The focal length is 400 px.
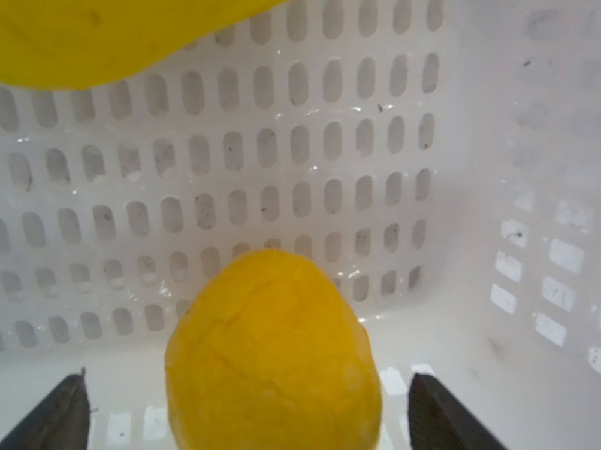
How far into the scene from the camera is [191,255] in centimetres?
12.8

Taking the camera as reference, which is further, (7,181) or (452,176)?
(452,176)

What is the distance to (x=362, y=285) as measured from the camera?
0.484 ft

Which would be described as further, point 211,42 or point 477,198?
point 477,198

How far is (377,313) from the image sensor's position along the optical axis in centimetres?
15.4

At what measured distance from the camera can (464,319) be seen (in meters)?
0.164

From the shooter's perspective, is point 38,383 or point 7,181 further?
point 38,383

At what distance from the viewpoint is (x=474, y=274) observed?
0.157 m

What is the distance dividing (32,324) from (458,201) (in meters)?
0.144

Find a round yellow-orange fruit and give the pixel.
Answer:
[272, 389]

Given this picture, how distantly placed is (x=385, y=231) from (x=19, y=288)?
0.387 ft

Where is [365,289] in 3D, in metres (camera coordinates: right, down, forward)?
(0.021, 0.020, 0.148)

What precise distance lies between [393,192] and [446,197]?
0.019 m

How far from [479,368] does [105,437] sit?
0.471 ft

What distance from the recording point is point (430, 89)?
0.399 ft

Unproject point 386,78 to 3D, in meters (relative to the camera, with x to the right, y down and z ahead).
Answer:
(0.024, -0.040, 0.117)

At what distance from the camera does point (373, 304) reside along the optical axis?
152mm

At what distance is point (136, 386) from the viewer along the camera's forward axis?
0.469ft
